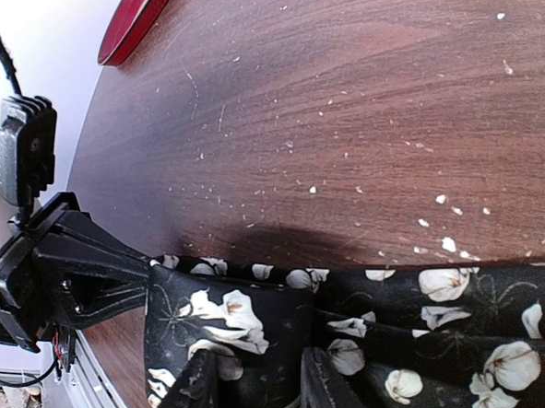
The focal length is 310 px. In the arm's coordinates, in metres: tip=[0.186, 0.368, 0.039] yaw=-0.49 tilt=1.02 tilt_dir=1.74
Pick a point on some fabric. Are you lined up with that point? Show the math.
Fabric: at (441, 342)
Where the gripper would land if lowered vertically: (259, 363)
Offset right in the image ≈ 0.052 m
Offset up in the image ≈ 0.004 m
Image right, in the arm's axes = (cos(yaw), sin(yaw)) = (cos(-0.49), sin(-0.49)) = (0.882, -0.471)
Image up, in the arm's axes = (-sin(yaw), cos(yaw)) = (0.471, 0.882)
Move = offset right · image right + offset up · image up = 0.052 · (0.882, -0.471) + 0.004 · (0.471, 0.882) = (0.048, -0.021) m
New position = tip + move = (0.186, 0.368) + (0.048, -0.021) = (0.234, 0.347) m
Distance to move = √(0.048² + (-0.021)²) = 0.052 m
Lined up (within 0.02 m)? 0.052 ≥ 0.02, so no
